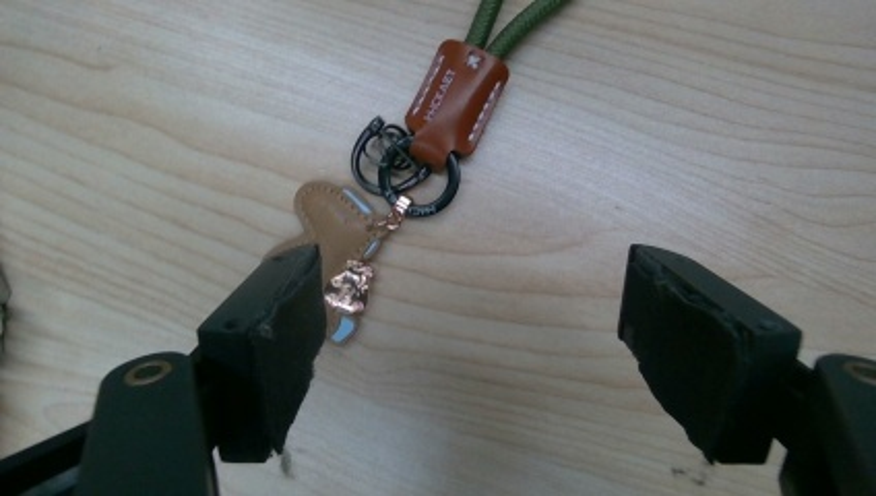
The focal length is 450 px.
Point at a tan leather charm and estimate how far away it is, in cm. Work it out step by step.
Pixel: (465, 77)
Edges: (425, 162), (479, 51)
Size in the image = √((479 - 425)² + (162 - 51)²) = 123 px
True size ≈ 3.9 cm
Depth = focal length · true size / size in the image = 450 · 3.9 / 123 = 14.3 cm
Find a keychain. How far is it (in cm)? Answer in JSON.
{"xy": [412, 151], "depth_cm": 14.8}
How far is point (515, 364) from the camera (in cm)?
15.7
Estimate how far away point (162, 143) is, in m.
0.162
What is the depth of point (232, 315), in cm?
7.0
